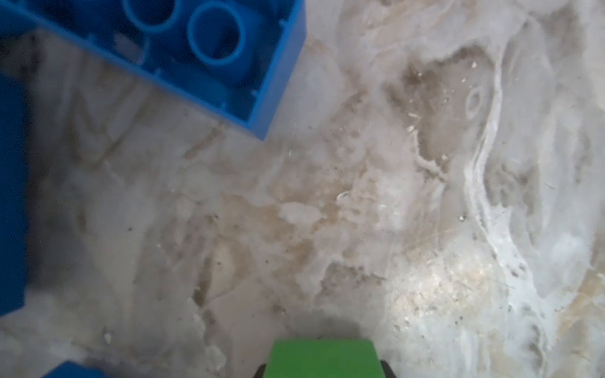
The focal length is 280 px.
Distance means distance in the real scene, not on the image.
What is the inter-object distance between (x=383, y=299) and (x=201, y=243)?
6.2 centimetres

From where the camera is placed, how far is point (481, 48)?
0.295 feet

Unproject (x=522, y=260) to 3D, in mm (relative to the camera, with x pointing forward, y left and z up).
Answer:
(89, -74, -23)

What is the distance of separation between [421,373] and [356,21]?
0.11 metres

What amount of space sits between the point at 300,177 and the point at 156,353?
7.3cm

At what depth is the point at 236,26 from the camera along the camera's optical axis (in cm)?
7.6

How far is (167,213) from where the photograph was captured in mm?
94

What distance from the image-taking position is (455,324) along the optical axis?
0.296ft

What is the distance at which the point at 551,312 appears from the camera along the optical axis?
0.09m

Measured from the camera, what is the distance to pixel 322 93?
0.302ft

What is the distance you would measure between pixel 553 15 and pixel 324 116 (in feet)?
0.25

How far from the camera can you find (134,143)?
0.309 ft

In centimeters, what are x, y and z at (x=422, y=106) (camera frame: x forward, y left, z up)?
(9.1, -3.8, 2.4)

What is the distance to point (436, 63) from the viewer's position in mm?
90

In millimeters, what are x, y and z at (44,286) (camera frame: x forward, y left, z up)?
(96, 83, -30)

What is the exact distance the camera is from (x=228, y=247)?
0.09m

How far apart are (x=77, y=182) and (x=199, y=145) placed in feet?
0.13

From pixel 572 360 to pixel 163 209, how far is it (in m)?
0.15
